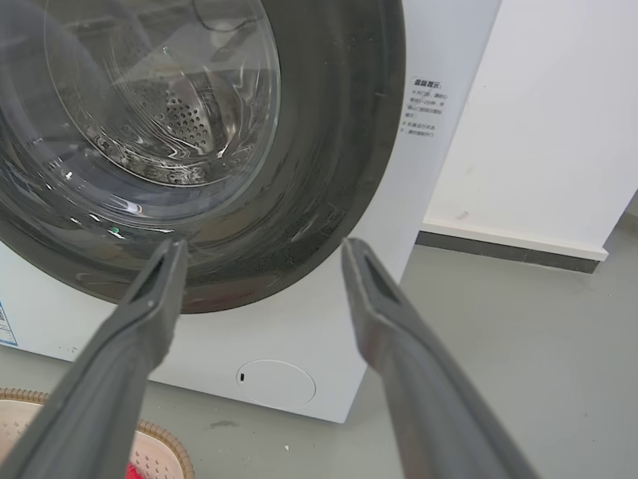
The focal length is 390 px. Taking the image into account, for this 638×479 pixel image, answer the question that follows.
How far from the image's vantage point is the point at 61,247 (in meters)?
0.43

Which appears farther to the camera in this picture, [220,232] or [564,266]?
[564,266]

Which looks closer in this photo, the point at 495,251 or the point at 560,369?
the point at 560,369

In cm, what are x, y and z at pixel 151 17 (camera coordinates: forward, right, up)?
(35.2, -16.1, 21.6)

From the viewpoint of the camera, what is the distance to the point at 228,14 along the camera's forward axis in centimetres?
34.2

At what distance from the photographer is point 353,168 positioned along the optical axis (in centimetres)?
34.5

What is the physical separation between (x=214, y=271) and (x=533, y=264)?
1.01 metres

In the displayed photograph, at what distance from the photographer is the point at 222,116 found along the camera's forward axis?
0.41m

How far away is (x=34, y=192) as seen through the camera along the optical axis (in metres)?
0.41

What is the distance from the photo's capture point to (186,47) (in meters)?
0.37

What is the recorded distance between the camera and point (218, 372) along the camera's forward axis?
0.57 meters

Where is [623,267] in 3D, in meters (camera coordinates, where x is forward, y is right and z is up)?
(1.211, 0.839, -0.078)

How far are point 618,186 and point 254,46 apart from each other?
1.02m

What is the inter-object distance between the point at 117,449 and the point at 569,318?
1102 mm

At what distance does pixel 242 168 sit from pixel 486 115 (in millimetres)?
739

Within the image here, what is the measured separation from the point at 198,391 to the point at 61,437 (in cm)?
60.8

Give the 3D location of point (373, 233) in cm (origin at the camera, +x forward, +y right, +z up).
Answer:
(42.6, 5.5, 0.7)

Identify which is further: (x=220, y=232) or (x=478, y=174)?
(x=478, y=174)

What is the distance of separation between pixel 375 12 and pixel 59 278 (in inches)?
17.44

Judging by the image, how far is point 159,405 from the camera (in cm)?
60.4

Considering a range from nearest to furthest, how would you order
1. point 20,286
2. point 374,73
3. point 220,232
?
point 374,73 < point 220,232 < point 20,286

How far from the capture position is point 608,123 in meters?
0.94

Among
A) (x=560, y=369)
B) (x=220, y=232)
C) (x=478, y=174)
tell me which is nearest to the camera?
(x=220, y=232)
